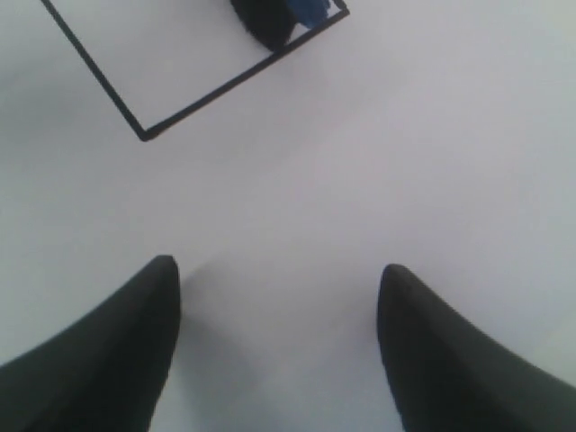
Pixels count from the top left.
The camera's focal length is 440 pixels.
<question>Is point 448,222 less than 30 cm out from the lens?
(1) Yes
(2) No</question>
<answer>1</answer>
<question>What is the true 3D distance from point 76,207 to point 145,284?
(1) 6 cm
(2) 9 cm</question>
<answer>1</answer>
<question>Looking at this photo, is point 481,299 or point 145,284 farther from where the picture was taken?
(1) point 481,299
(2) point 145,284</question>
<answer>1</answer>
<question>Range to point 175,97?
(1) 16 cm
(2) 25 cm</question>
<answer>1</answer>
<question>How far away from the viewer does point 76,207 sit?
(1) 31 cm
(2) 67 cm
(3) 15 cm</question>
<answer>3</answer>
